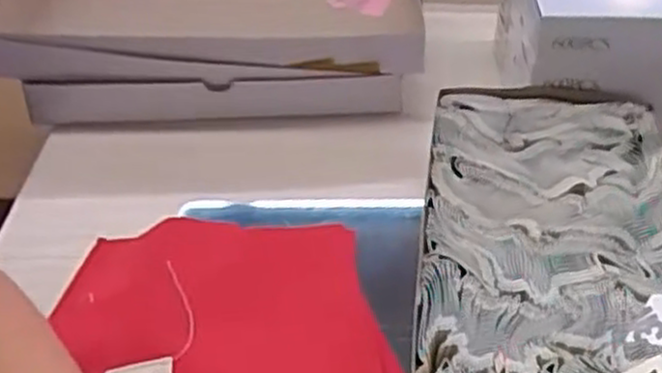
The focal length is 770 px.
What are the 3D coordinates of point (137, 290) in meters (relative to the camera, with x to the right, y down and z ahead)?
(-0.108, 0.060, 0.470)

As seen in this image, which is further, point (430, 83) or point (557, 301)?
point (430, 83)

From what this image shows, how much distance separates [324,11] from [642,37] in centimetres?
28.3

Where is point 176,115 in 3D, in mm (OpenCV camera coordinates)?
(-115, -55, 619)

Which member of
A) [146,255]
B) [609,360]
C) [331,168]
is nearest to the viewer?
[609,360]

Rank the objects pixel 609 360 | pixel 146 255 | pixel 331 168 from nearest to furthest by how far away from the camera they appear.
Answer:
pixel 609 360 → pixel 146 255 → pixel 331 168

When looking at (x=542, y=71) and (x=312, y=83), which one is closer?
(x=542, y=71)

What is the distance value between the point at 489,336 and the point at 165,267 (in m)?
0.195

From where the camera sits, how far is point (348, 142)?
603 millimetres

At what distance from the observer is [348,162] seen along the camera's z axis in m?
0.588

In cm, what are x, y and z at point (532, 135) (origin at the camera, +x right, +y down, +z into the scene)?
(14.1, -3.5, 52.1)

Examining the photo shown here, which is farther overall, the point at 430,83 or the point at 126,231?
the point at 430,83

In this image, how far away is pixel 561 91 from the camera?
551mm

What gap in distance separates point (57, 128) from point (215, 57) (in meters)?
0.133

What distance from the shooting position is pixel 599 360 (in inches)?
15.05

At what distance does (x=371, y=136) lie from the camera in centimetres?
60.2

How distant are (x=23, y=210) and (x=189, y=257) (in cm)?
14.2

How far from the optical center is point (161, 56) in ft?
1.917

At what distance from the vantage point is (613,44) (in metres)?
0.527

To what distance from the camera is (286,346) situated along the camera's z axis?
435mm

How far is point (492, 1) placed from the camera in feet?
2.456

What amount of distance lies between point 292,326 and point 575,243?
0.561 ft

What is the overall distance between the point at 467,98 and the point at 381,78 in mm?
84
